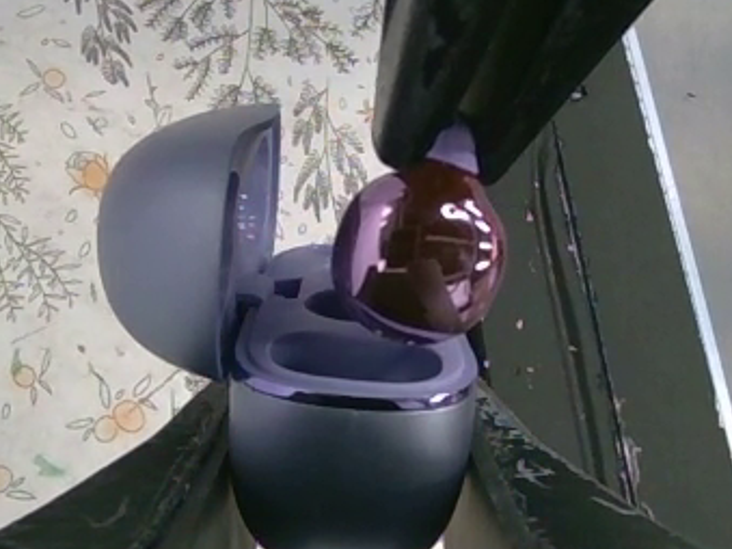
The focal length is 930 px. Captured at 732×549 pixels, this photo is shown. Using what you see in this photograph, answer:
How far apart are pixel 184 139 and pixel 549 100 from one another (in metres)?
0.041

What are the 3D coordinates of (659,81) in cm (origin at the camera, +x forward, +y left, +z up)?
(51.4, -16.3, 10.7)

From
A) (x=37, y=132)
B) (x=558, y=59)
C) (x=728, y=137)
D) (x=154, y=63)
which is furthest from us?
(x=728, y=137)

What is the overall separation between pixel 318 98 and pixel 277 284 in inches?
13.18

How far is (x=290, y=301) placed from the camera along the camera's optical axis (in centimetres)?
11.1

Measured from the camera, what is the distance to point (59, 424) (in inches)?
13.82

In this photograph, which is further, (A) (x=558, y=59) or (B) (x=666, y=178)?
(B) (x=666, y=178)

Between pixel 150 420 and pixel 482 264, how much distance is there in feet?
0.947

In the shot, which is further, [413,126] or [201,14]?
[201,14]

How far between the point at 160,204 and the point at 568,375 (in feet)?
1.166

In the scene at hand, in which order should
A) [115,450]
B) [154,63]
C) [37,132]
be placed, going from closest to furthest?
[115,450] < [37,132] < [154,63]

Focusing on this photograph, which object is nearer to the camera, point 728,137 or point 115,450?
point 115,450

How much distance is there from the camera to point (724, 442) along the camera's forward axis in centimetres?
44.1

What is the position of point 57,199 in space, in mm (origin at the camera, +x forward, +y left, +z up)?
(382, 127, 31)

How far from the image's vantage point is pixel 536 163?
467 mm

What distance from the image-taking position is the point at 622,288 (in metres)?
0.453

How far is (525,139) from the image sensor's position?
9.8 cm

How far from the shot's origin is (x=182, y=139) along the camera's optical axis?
10.5 centimetres

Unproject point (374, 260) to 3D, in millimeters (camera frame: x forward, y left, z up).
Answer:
(96, -1, 1)

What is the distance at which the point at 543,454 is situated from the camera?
0.346ft

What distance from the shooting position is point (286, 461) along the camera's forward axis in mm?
96

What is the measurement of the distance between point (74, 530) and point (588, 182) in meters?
0.420

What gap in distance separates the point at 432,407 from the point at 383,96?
0.109ft
